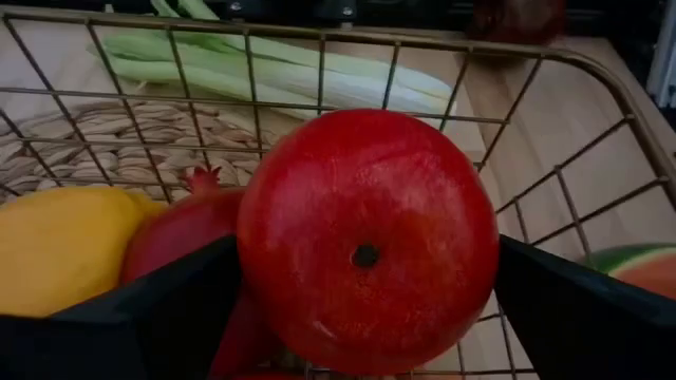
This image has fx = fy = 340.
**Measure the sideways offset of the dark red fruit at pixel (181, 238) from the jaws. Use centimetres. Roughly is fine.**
7 centimetres to the left

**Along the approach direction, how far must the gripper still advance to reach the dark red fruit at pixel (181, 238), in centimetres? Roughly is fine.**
about 2 centimetres

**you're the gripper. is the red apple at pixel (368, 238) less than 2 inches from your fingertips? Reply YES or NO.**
YES

